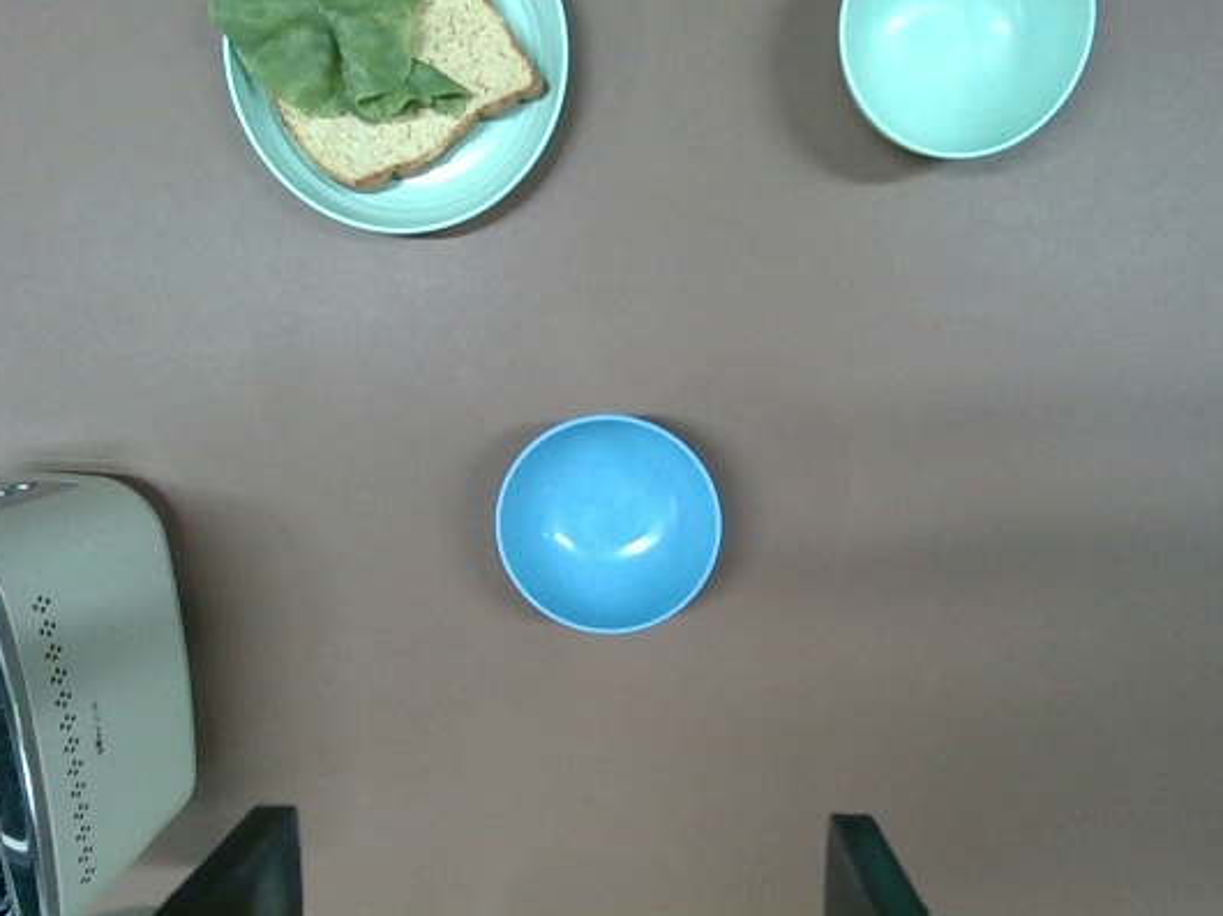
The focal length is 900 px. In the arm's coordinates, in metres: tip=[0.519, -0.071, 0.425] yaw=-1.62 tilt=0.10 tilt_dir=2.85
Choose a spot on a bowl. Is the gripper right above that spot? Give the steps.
Bowl: at (605, 508)
Going straight down, the gripper lands at: (620, 500)
Error right in the image ≈ -0.011 m
Error up in the image ≈ -0.006 m
Image right, in the arm's axes = (cos(yaw), sin(yaw)) = (cos(-1.62), sin(-1.62)) = (-0.049, -0.999)
Image up, in the arm's axes = (-sin(yaw), cos(yaw)) = (0.999, -0.049)
Move = error right × image right + error up × image up = -0.011 × (-0.049, -0.999) + (-0.006) × (0.999, -0.049) = (-0.005, 0.011) m
New position = tip + move = (0.519, -0.071) + (-0.005, 0.011) = (0.514, -0.060) m
Distance to move = √((-0.005)² + 0.011²) = 0.012 m
Lined up (within 0.02 m)? 0.012 < 0.02, so yes
